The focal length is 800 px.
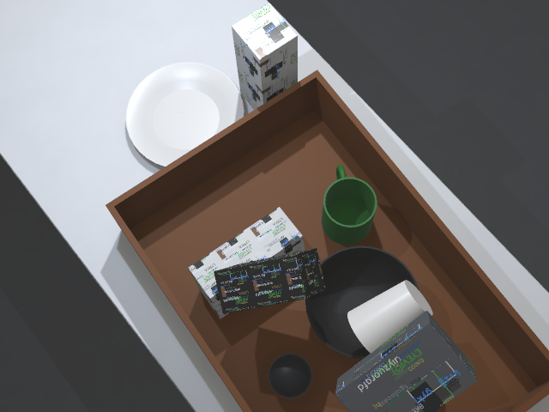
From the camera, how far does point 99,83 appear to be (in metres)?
1.434

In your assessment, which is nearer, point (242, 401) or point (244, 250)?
point (242, 401)

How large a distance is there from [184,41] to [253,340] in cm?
56.1

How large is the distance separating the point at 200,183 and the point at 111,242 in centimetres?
17.8

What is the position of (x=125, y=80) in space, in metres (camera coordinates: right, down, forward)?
(-0.266, -0.225, 1.435)

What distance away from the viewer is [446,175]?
218.8cm

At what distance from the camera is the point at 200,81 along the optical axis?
1419 mm

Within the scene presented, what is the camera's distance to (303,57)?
1442 mm

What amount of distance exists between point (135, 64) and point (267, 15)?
12.98 inches

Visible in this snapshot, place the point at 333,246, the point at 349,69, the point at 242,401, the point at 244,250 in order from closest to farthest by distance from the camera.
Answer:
the point at 242,401, the point at 244,250, the point at 333,246, the point at 349,69

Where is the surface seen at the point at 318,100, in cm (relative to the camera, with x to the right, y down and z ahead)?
(7.4, -17.7, 135.1)

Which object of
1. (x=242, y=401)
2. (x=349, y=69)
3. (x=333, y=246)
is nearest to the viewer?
(x=242, y=401)

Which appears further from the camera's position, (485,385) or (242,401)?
(485,385)

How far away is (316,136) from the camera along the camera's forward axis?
138.5 centimetres

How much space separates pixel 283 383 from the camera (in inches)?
46.56

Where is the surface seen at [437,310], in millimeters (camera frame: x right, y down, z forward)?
(258, 166, 1276)

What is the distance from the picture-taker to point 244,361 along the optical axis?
125.6cm

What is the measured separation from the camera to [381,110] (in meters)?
2.260

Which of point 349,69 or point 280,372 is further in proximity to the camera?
point 349,69

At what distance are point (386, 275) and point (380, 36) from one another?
48.73 inches

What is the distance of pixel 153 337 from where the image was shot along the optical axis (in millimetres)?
1275

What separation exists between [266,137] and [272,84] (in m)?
0.112

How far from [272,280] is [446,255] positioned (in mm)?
306
